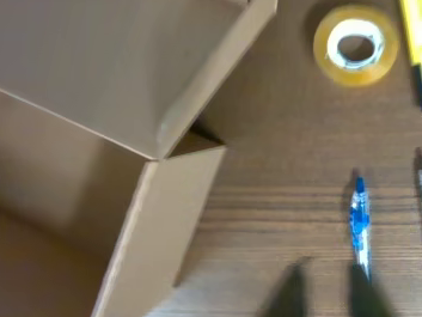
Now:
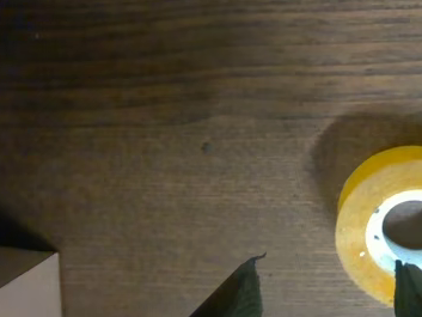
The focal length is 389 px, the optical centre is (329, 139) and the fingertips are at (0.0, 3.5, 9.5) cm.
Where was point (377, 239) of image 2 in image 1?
[333, 51]
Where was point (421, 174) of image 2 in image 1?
[351, 12]
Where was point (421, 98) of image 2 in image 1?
out of view
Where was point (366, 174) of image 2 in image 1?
[325, 17]
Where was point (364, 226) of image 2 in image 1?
[326, 41]
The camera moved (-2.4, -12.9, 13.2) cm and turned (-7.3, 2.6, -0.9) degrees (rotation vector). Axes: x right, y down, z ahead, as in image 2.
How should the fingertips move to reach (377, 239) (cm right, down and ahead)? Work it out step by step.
In image 1: (333, 51)
Lens distortion: small
Without the rotation = (333, 51) rotated by (7.3, -2.6, 0.9) degrees = (317, -3)
Parallax in y = -3 - 239 = -242 px
Pixels from centre = -3 - 139 = -142 px
Depth = (focal length × move down - pixels from centre × move ahead) / parallax = (389 × (-12.9) - (-142) × 13.2) / (-242) = (-5018.1 - (-1874.4)) / (-242) = -3143.7 / (-242) = 13.0 cm
Right of the camera = (x - centre x) × depth / focal length = (377 - 329) × 13.0 / 389 = 1.6 cm
Down from the camera = (y - centre y) × depth / focal length = (239 - 139) × 13.0 / 389 = 3.3 cm
Offset = (right, down, depth) - fingertips = (1.6, 3.3, 13.0) - (0.0, 3.5, 9.5) = (1.6, -0.2, 3.5) cm
Is that point where the fingertips would close? no
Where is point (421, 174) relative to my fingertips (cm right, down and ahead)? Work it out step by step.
In image 1: (351, 12)
Lens distortion: small
Without the rotation = (351, 12) rotated by (7.3, -2.6, 0.9) degrees = (336, -45)
Parallax in y = -45 - 174 = -219 px
Pixels from centre = -45 - 139 = -184 px
Depth = (focal length × move down - pixels from centre × move ahead) / parallax = (389 × (-12.9) - (-184) × 13.2) / (-219) = (-5018.1 - (-2428.8)) / (-219) = -2589.3 / (-219) = 11.8 cm
Right of the camera = (x - centre x) × depth / focal length = (421 - 329) × 11.8 / 389 = 2.8 cm
Down from the camera = (y - centre y) × depth / focal length = (174 - 139) × 11.8 / 389 = 1.1 cm
Offset = (right, down, depth) - fingertips = (2.8, 1.1, 11.8) - (0.0, 3.5, 9.5) = (2.8, -2.4, 2.3) cm
Is that point where the fingertips would close? no
